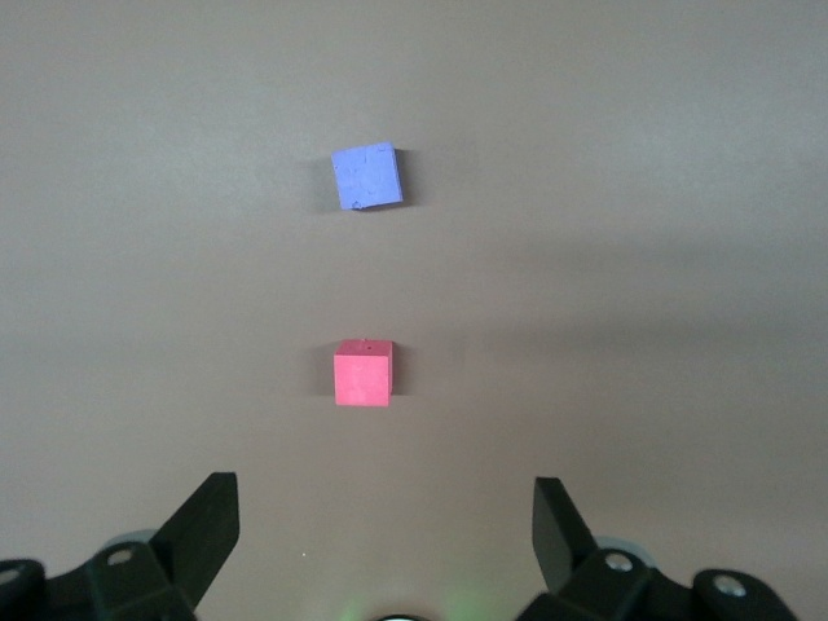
quick check: the purple block at <365, 175> left or right of the tool tip -> left
How much up or down, in tool terms, separates the jaws' aim from the purple block at <365, 175>? (in inches) Roughly is fine. Leave out the unit. Use signs: + is down. -> -7
Measure how far the red block at <362, 373> is from the gripper's fingertips. (in inches) Roughly is fine. Leave out the unit. -> 15
depth from camera for the purple block at <365, 175>
(in inches) Roughly is fine. Leave out the unit. -> 20
